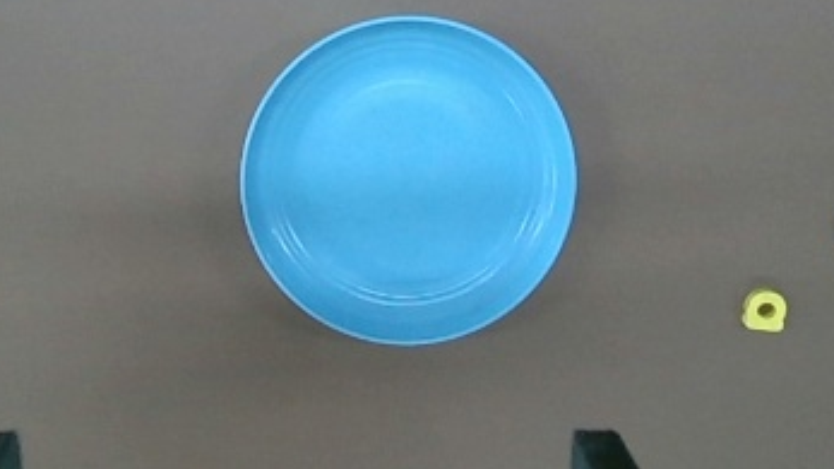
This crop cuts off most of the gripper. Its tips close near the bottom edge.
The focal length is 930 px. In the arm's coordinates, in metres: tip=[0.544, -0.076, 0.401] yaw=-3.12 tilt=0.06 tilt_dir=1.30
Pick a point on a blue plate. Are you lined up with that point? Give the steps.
Blue plate: pixel (407, 174)
Going straight down, the gripper lands at: (353, 104)
Gap right in the picture ≈ 0.032 m
Gap up in the picture ≈ -0.044 m
Picture right, in the arm's axes = (cos(yaw), sin(yaw)) = (cos(-3.12), sin(-3.12)) = (-1.000, -0.022)
Picture up, in the arm's axes = (-sin(yaw), cos(yaw)) = (0.022, -1.000)
Move = gap right × picture right + gap up × picture up = 0.032 × (-1.000, -0.022) + (-0.044) × (0.022, -1.000) = (-0.033, 0.043) m
New position = tip + move = (0.544, -0.076) + (-0.033, 0.043) = (0.511, -0.033) m
Length of the move = √((-0.033)² + 0.043²) = 0.054 m
Lined up (within 0.02 m)? 0.054 ≥ 0.02, so no
